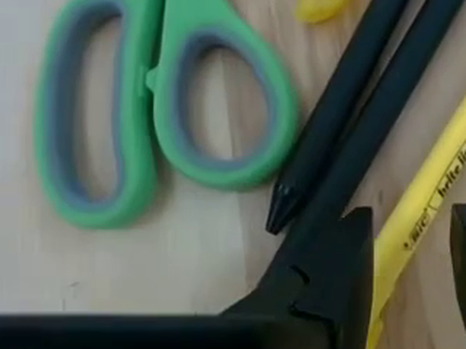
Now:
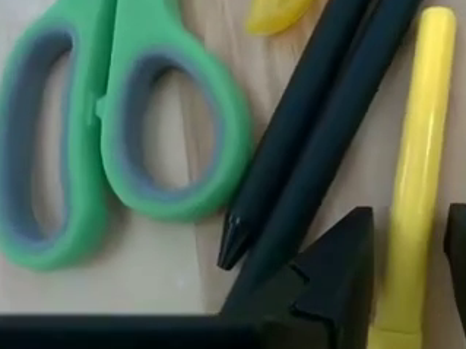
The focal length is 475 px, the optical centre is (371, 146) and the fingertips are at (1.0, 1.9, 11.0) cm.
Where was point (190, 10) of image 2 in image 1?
out of view
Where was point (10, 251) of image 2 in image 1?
[63, 211]
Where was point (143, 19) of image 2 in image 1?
out of view
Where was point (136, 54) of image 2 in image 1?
[188, 32]
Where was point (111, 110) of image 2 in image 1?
[164, 84]
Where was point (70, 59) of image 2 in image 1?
[119, 31]
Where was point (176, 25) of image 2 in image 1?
[226, 7]
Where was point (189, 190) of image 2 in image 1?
[238, 162]
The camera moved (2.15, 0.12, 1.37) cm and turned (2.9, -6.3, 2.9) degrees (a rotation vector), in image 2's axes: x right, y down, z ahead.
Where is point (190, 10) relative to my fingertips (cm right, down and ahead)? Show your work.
Same point in image 1: out of view, so can't triangulate
Estimated depth ≈ 11.9 cm
Right of the camera = (x − centre x) × depth / focal length = (190 − 371) × 11.9 / 475 = -4.5 cm
Down from the camera = (y − centre y) × depth / focal length = (10 − 146) × 11.9 / 475 = -3.4 cm
From the fingertips = (right, down, depth) − fingertips = (-4.5, -3.4, 11.9) − (1.0, 1.9, 11.0) = (-5.5, -5.3, 0.9) cm
Between the fingers? no
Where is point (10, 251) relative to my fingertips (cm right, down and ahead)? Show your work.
Same point in image 1: (63, 211)
Lens distortion: small
With the camera's turn undone = (63, 211) rotated by (-2.9, 6.3, -2.9) degrees = (134, 244)
Shift in x = 134 − 10 = 124 px
Pixels from centre = 134 − 371 = -237 px
Depth = (focal length × move right − pixels from centre × move ahead) / shift = (475 × 2.15 − (-237) × 1.37) / 124 = (1021.25 − (-324.69)) / 124 = 1345.94 / 124 = 10.9 cm
Right of the camera = (x − centre x) × depth / focal length = (10 − 371) × 10.9 / 475 = -8.3 cm
Down from the camera = (y − centre y) × depth / focal length = (251 − 146) × 10.9 / 475 = 2.4 cm
From the fingertips = (right, down, depth) − fingertips = (-8.3, 2.4, 10.9) − (1.0, 1.9, 11.0) = (-9.3, 0.5, -0.1) cm
Between the fingers? no
